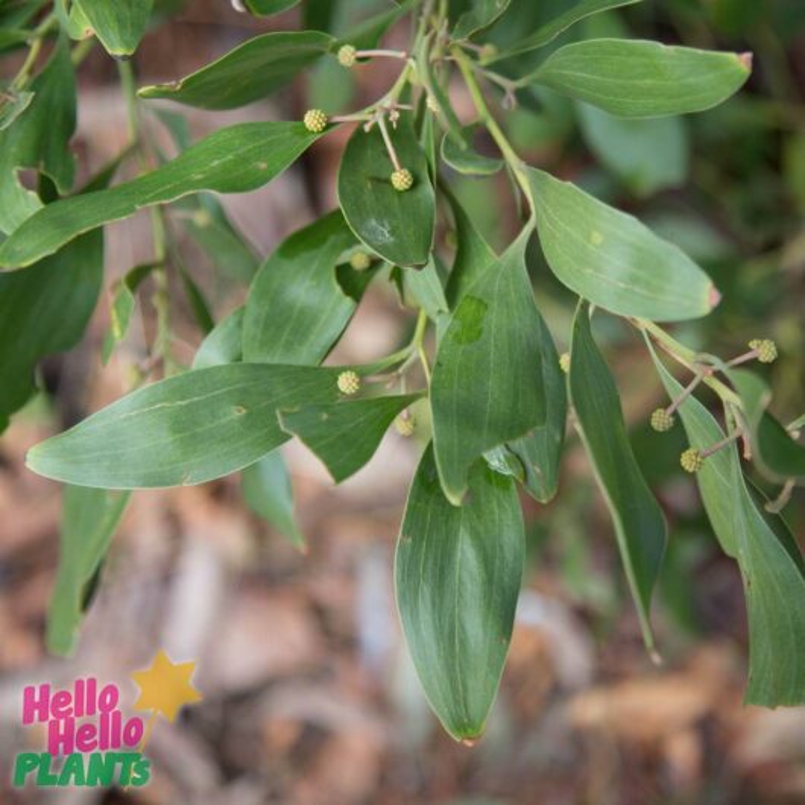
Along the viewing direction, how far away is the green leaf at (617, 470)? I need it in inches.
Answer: 14.9 inches
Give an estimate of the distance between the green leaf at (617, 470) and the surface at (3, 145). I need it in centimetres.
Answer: 17.8 centimetres
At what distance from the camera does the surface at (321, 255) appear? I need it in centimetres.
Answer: 43.5 centimetres
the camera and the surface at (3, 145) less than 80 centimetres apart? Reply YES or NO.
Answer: YES
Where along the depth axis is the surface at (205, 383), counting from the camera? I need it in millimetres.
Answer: 404 millimetres
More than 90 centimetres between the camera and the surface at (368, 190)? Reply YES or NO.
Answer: NO
